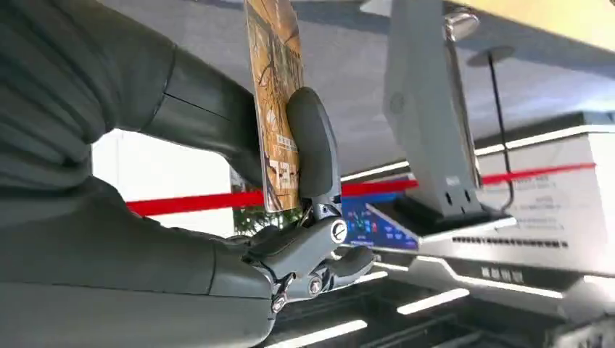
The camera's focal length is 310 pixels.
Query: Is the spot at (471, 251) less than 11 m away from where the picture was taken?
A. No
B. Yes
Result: B.
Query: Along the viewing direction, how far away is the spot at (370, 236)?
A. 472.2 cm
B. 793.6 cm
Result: B.
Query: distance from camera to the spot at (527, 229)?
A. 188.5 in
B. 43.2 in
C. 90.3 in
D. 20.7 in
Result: A.
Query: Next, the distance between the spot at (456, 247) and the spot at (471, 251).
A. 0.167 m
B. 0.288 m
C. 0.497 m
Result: B.
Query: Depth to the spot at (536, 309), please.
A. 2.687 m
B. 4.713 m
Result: B.
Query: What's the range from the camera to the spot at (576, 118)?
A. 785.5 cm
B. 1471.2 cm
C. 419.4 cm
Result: C.
